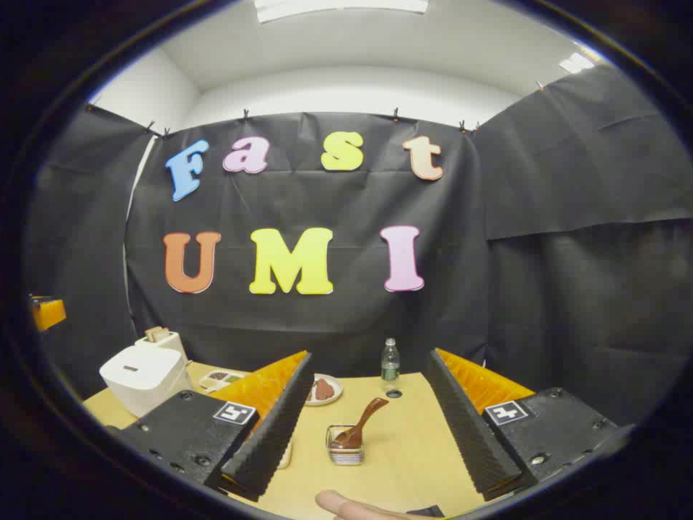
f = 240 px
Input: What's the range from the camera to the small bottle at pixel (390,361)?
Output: It's about 65.3 cm away.
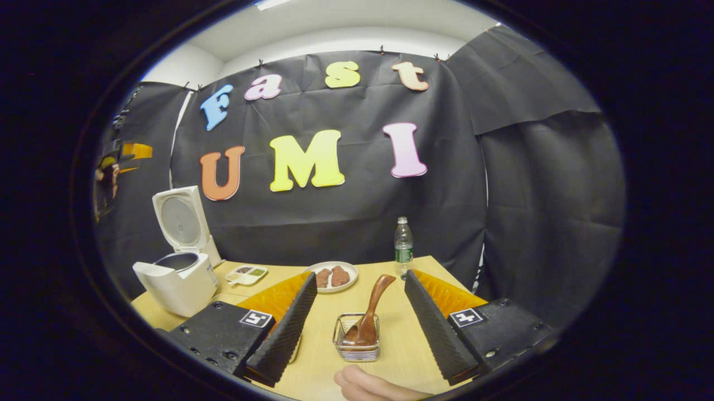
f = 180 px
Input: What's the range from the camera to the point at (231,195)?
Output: It's about 73.0 cm away.
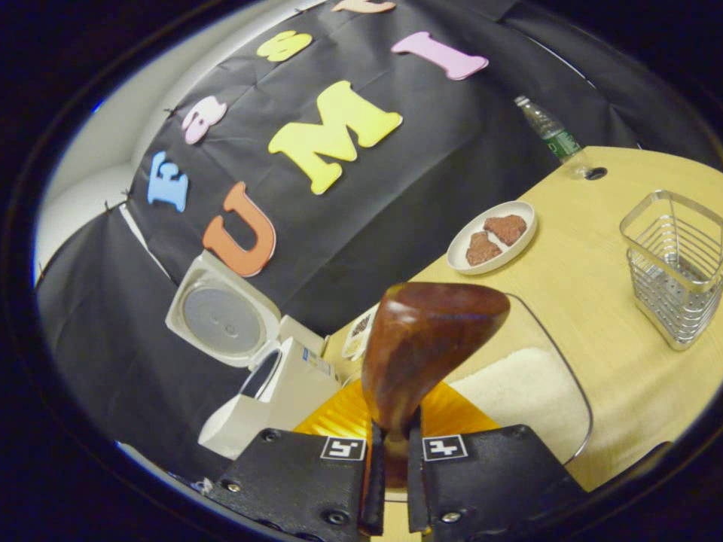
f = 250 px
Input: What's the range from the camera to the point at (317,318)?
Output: It's about 82.2 cm away.
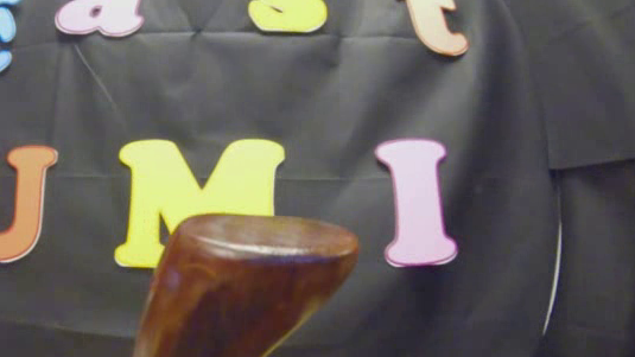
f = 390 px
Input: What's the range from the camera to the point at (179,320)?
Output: It's about 6.2 cm away.
